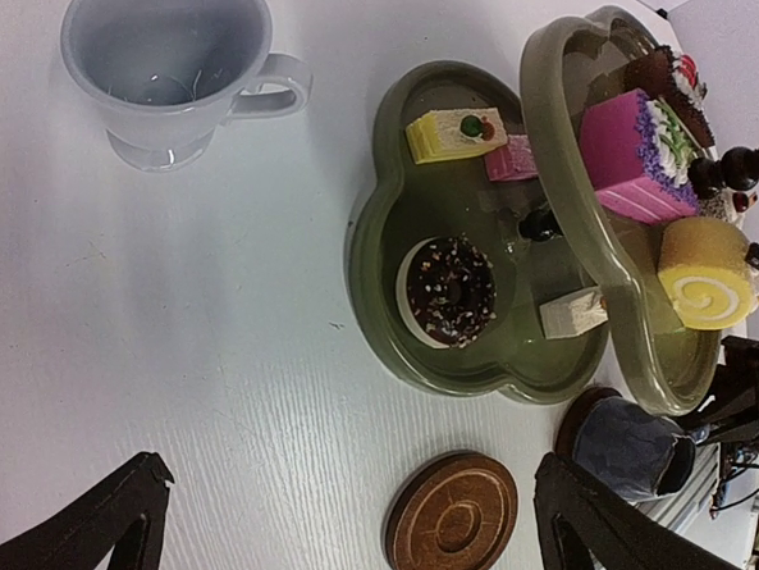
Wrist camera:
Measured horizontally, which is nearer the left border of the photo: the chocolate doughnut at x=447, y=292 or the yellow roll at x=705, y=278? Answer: the chocolate doughnut
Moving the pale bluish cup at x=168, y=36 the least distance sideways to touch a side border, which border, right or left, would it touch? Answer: left
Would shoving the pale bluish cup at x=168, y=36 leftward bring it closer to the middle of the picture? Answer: no
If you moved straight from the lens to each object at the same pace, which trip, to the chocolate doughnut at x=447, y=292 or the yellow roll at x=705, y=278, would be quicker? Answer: the yellow roll
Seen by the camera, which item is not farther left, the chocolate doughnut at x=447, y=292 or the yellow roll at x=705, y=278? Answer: the yellow roll
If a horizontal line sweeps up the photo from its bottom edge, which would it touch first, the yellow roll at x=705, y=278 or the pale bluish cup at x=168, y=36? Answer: the yellow roll
